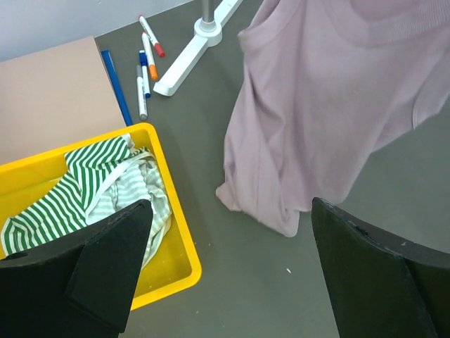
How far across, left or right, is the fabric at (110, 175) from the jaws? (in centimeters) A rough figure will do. 17 to the left
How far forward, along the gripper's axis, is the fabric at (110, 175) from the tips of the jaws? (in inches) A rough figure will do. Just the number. 6
